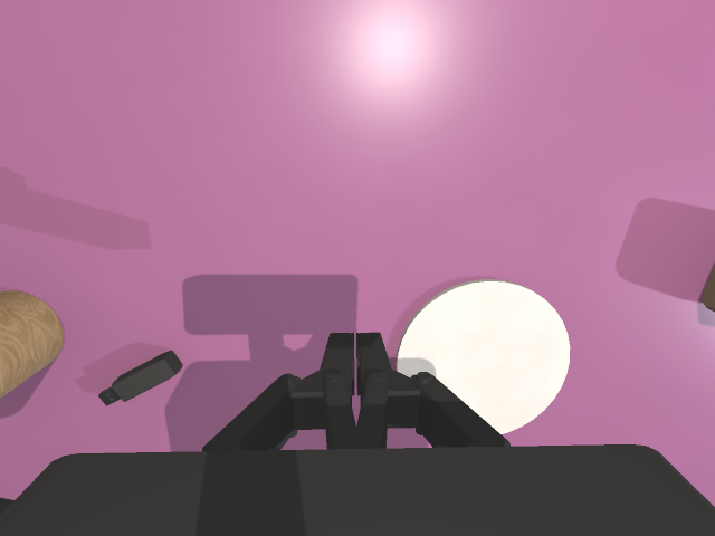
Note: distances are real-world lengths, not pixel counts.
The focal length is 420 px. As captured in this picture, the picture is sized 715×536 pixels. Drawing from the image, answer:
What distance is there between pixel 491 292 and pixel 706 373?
14.9 centimetres

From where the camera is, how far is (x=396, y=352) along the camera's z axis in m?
0.248

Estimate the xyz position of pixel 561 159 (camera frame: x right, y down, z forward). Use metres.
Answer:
(0.107, -0.057, 0.221)

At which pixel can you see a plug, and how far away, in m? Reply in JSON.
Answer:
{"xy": [142, 377], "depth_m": 0.235}

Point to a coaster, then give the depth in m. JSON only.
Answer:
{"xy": [489, 350], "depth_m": 0.245}

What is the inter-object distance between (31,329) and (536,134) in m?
0.278

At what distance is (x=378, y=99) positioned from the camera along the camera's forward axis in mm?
211

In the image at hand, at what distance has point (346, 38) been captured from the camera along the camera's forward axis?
0.203m

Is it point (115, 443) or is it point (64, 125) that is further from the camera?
point (115, 443)

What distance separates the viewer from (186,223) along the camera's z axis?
0.225 m

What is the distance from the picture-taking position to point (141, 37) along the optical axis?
20.0 cm

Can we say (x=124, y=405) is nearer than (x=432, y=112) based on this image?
No

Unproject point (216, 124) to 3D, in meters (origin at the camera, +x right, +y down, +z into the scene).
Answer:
(-0.071, -0.072, 0.212)

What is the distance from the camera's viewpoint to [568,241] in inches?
9.17

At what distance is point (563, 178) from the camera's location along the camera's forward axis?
0.223 metres

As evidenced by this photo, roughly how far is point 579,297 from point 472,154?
4.10 inches

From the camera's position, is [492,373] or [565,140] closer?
[565,140]

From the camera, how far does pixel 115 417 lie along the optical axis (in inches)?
10.03

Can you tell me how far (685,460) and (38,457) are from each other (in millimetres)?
411
